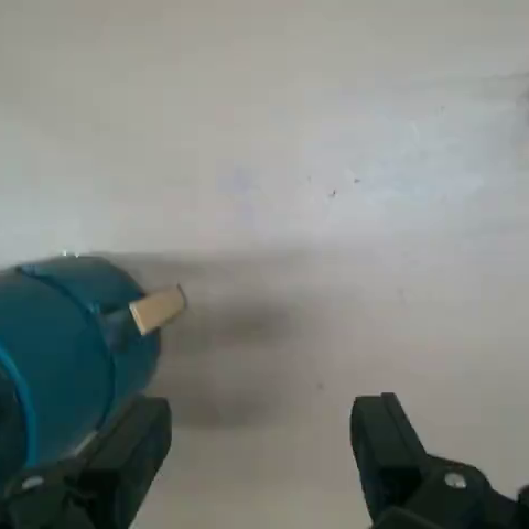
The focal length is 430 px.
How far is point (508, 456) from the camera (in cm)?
59.0
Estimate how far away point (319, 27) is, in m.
0.53
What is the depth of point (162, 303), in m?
0.52
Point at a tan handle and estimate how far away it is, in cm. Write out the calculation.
Location: (155, 309)
Opposite edges: (153, 293), (166, 322)
Span in the image = √((166 - 153)² + (322 - 293)²) = 32 px
True span ≈ 3.8 cm
Depth = focal length · true span / span in the image = 430 · 3.8 / 32 = 51.1 cm
